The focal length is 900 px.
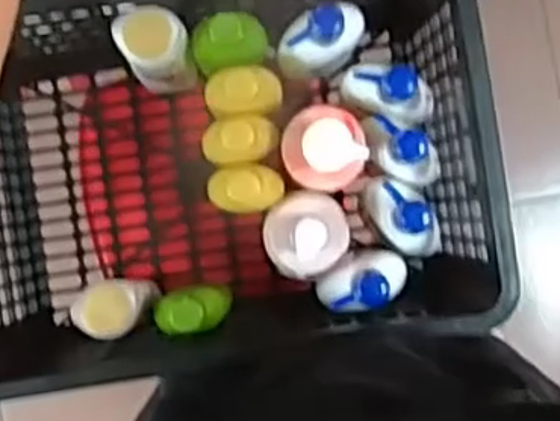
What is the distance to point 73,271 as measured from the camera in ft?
3.399

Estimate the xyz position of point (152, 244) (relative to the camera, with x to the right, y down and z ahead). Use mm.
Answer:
(-147, 39, 1033)

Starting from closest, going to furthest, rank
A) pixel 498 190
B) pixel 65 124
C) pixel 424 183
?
pixel 498 190, pixel 424 183, pixel 65 124

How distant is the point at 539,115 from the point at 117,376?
2.968ft

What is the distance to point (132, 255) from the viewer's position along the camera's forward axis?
103.2 cm

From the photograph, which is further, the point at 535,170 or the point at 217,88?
the point at 535,170

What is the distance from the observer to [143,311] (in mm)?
839

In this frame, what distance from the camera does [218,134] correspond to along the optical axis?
0.823 m

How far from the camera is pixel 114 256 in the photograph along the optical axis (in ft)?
3.399

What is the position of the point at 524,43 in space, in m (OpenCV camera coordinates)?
(0.381, -0.261, 1.422)

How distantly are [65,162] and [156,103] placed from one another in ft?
0.411

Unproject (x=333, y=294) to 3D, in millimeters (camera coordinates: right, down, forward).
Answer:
(49, 78, 838)

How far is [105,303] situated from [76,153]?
11.12 inches

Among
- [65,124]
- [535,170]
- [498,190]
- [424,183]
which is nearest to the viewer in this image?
[498,190]

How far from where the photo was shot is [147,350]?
85.4 centimetres

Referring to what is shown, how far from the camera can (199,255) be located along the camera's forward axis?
102.7 centimetres

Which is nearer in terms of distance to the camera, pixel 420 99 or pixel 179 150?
pixel 420 99

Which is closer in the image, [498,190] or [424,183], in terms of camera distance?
[498,190]

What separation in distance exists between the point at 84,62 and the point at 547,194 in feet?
2.717

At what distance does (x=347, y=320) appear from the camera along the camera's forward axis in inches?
32.70

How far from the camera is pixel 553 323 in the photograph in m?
1.521

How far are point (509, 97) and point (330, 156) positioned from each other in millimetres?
742

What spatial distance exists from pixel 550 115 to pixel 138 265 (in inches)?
30.43
